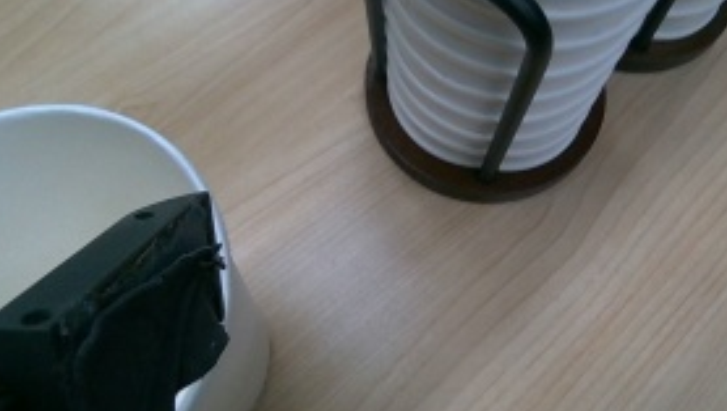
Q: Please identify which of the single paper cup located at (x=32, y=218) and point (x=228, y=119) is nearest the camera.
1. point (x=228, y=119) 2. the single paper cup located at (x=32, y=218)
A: 2
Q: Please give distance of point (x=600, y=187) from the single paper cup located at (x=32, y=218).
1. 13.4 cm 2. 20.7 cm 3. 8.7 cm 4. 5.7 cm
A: 2
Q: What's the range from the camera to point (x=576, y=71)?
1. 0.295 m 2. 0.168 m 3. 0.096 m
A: 2
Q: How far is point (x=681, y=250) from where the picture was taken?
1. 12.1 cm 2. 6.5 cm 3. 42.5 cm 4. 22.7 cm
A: 4
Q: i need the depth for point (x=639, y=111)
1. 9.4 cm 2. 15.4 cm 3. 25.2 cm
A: 3
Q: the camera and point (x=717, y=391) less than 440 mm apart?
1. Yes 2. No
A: 1
